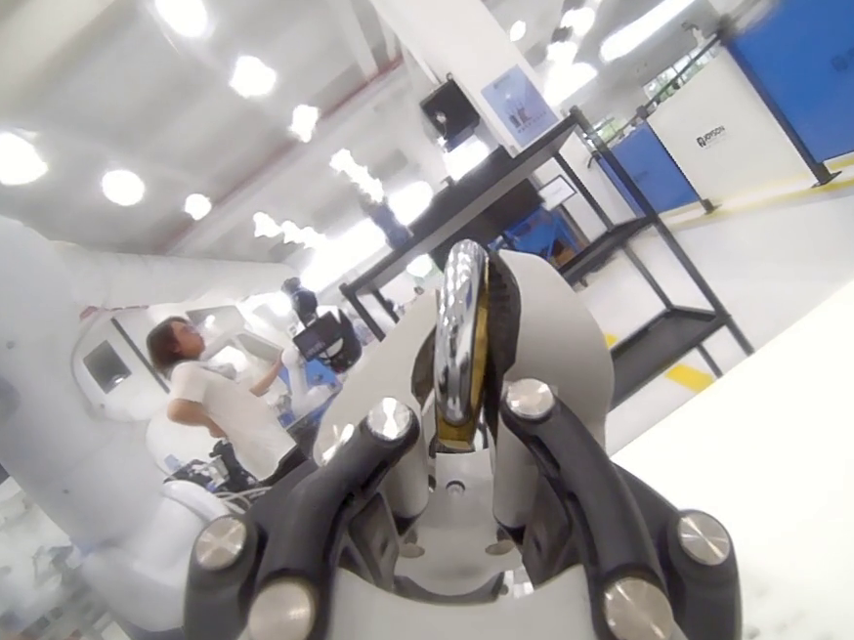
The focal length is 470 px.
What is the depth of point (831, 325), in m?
0.55
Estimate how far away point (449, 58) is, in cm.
272.0
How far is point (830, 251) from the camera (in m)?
2.10
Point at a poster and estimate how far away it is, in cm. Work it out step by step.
Position in the image: (522, 99)
Edges: (500, 120), (539, 93)
Apparent size = sqrt((539 - 500)^2 + (120 - 93)^2) = 47 px
Actual size ≈ 29.2 cm
Depth = focal length * actual size / apparent size = 470 * 29.2 / 47 = 292.0 cm
